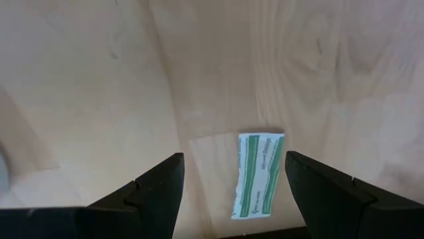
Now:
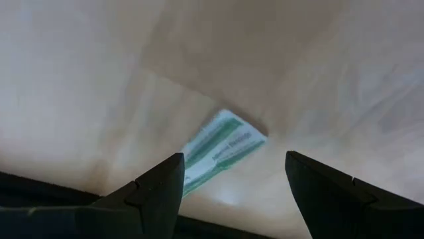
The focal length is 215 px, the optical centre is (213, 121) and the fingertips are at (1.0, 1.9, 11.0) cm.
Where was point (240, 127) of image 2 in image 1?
[260, 137]
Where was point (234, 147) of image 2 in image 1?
[268, 152]
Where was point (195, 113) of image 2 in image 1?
[227, 147]
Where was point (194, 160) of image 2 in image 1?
[251, 177]
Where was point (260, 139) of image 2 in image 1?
[279, 137]
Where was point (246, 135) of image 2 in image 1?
[268, 140]
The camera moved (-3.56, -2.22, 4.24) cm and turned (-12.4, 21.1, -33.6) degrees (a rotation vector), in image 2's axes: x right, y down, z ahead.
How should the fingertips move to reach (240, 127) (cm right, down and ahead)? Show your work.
In image 1: (260, 137)
Lens distortion: small
With the camera's turn undone = (260, 137) rotated by (12.4, -21.1, 33.6) degrees = (181, 93)
Parallax in x = 181 − 240 = -59 px
Pixels from centre = 181 − 213 = -32 px
Depth = (focal length × move right − pixels from centre × move ahead) ÷ parallax = (215 × (-3.56) − (-32) × 4.24) ÷ (-59) = (-765.4 − (-135.68)) ÷ (-59) = -629.72 ÷ (-59) = 10.7 cm
Right of the camera = (x − centre x) × depth ÷ focal length = (240 − 213) × 10.7 ÷ 215 = 1.3 cm
Down from the camera = (y − centre y) × depth ÷ focal length = (127 − 121) × 10.7 ÷ 215 = 0.3 cm
From the fingertips = (right, down, depth) − fingertips = (1.3, 0.3, 10.7) − (1.0, 1.9, 11.0) = (0.3, -1.6, -0.3) cm
Would the fingertips close on that exact spot? maybe
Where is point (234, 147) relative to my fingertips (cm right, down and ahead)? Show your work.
In image 1: (268, 152)
Lens distortion: small
With the camera's turn undone = (268, 152) rotated by (12.4, -21.1, 33.6) degrees = (179, 109)
Parallax in x = 179 − 234 = -55 px
Pixels from centre = 179 − 213 = -34 px
Depth = (focal length × move right − pixels from centre × move ahead) ÷ parallax = (215 × (-3.56) − (-34) × 4.24) ÷ (-55) = (-765.4 − (-144.16)) ÷ (-55) = -621.24 ÷ (-55) = 11.3 cm
Right of the camera = (x − centre x) × depth ÷ focal length = (234 − 213) × 11.3 ÷ 215 = 1.1 cm
Down from the camera = (y − centre y) × depth ÷ focal length = (147 − 121) × 11.3 ÷ 215 = 1.4 cm
From the fingertips = (right, down, depth) − fingertips = (1.1, 1.4, 11.3) − (1.0, 1.9, 11.0) = (0.1, -0.5, 0.3) cm
Would the fingertips close on that exact spot? maybe
